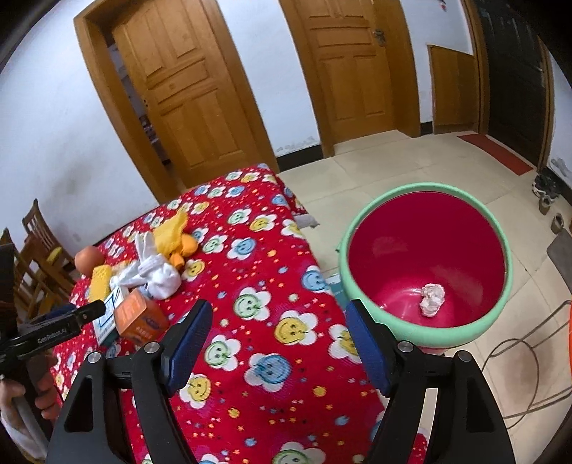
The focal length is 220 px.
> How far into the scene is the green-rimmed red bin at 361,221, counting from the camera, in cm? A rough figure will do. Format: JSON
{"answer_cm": 30}
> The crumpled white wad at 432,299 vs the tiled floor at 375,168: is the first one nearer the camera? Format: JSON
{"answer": true}
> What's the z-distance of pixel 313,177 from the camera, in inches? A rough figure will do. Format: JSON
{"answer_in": 56}
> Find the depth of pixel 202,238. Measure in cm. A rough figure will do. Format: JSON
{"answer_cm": 32}
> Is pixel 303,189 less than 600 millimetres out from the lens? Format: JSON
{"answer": false}
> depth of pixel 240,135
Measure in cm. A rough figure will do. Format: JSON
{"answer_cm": 153}
